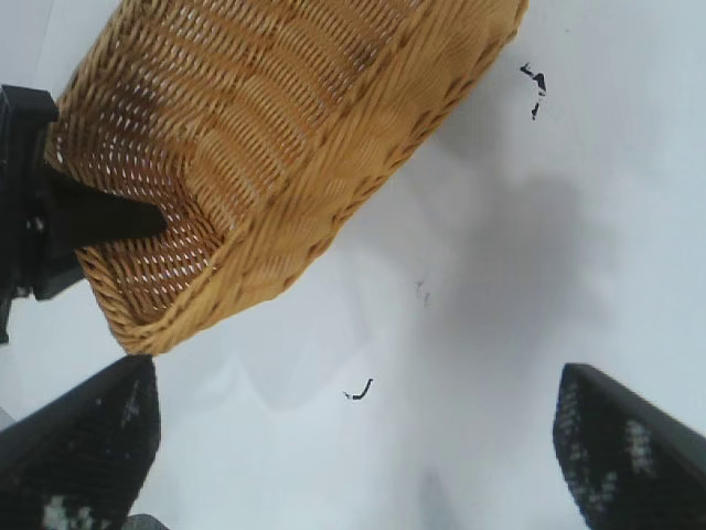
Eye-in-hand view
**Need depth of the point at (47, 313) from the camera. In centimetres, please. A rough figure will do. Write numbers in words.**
fifty-seven centimetres

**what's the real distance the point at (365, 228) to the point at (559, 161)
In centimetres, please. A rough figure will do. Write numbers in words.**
twelve centimetres

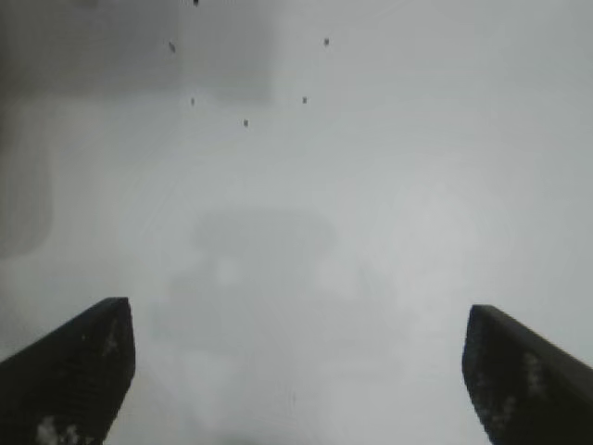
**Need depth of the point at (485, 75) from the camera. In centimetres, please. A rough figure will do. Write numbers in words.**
twenty-seven centimetres

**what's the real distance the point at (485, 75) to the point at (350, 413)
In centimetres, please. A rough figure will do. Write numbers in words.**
twenty-three centimetres

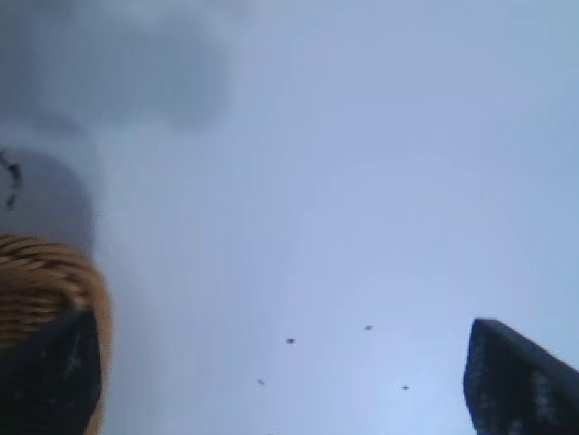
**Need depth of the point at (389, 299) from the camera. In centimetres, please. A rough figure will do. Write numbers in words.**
thirty-three centimetres

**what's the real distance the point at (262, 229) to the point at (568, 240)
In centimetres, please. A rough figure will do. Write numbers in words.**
nineteen centimetres

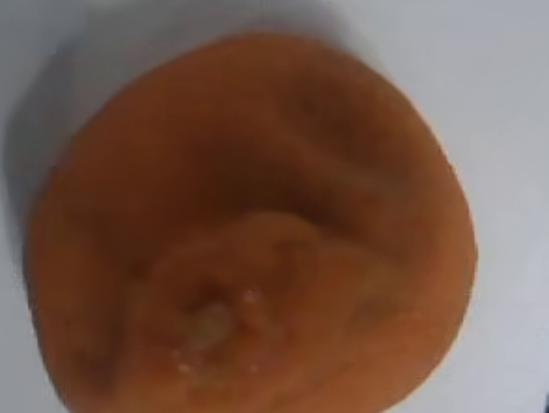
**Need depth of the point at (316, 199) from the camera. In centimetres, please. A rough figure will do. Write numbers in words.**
sixteen centimetres

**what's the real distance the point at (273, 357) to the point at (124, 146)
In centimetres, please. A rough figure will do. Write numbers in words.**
four centimetres

